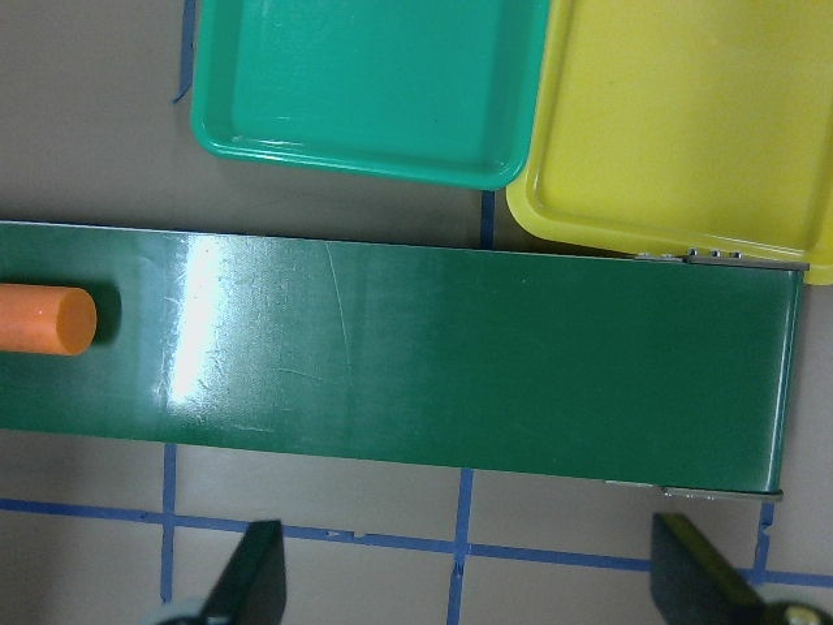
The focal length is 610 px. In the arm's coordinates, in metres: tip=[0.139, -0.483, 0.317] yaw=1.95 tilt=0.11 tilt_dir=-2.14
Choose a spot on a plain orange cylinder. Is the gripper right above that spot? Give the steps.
Plain orange cylinder: pixel (44, 319)
Spot straight below the gripper: (462, 389)
Error right in the image ≈ -0.271 m
Error up in the image ≈ 0.054 m
Image right, in the arm's axes = (cos(yaw), sin(yaw)) = (cos(1.95), sin(1.95)) = (-0.370, 0.929)
Image up, in the arm's axes = (-sin(yaw), cos(yaw)) = (-0.929, -0.370)
Move = error right · image right + error up · image up = -0.271 · (-0.370, 0.929) + 0.054 · (-0.929, -0.370) = (0.050, -0.272) m
Goal = tip + move = (0.139, -0.483) + (0.050, -0.272) = (0.189, -0.755) m
Length of the move = √(0.050² + (-0.272)²) = 0.277 m
Lined up (within 0.02 m)? 0.277 ≥ 0.02, so no
